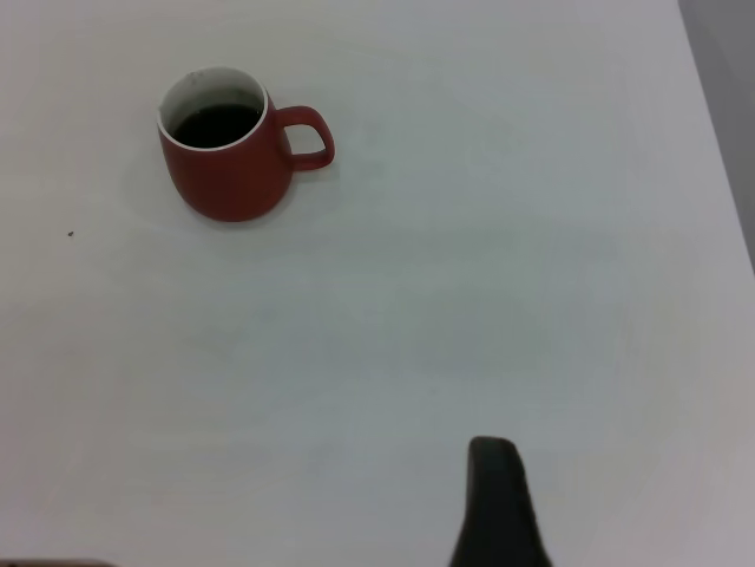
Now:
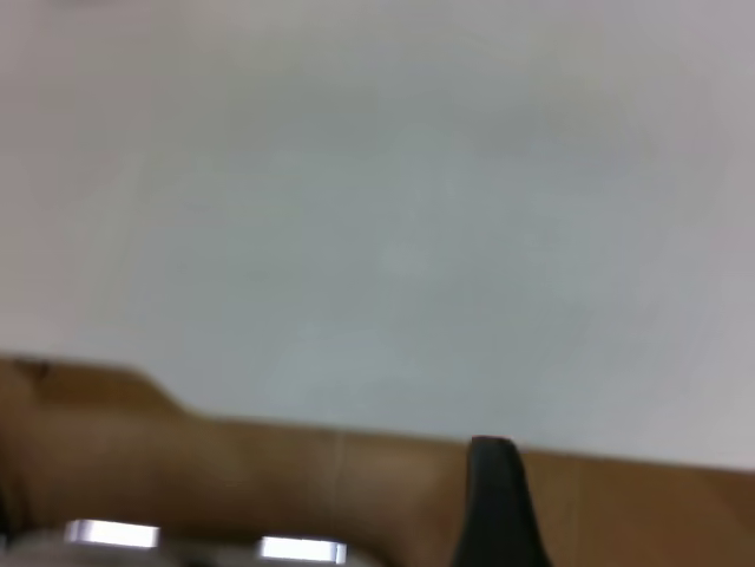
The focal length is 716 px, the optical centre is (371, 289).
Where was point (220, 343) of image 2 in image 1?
[182, 526]
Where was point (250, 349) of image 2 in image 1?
[213, 528]
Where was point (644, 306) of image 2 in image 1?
[592, 443]
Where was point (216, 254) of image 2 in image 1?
[177, 437]
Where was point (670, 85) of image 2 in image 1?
[576, 248]
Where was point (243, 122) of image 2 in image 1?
[201, 313]
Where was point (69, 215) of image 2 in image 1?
[33, 415]
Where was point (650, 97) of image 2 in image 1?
[561, 259]
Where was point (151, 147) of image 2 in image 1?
[115, 344]
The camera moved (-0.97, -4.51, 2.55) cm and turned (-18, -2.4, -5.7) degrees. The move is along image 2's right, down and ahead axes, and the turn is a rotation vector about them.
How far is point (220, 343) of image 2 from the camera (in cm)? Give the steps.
Same point in image 1: (182, 526)
Lens distortion: small
Corrected for the turn = (182, 526) rotated by (18, 2.4, 5.7) degrees = (212, 275)
Shift in y = 275 − 343 = -68 px
Pixels from centre = 275 − 289 = -14 px
Depth = (focal length × move down − pixels from centre × move ahead) / shift = (716 × (-4.51) − (-14) × 2.55) / (-68) = (-3229.16 − (-35.7)) / (-68) = -3193.46 / (-68) = 47.0 cm
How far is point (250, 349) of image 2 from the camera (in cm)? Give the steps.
Same point in image 1: (213, 528)
Lens distortion: small
Corrected for the turn = (213, 528) rotated by (18, 2.4, 5.7) degrees = (240, 280)
Shift in y = 280 − 349 = -69 px
Pixels from centre = 280 − 289 = -9 px
Depth = (focal length × move down − pixels from centre × move ahead) / shift = (716 × (-4.51) − (-9) × 2.55) / (-69) = (-3229.16 − (-22.95)) / (-69) = -3206.21 / (-69) = 46.5 cm
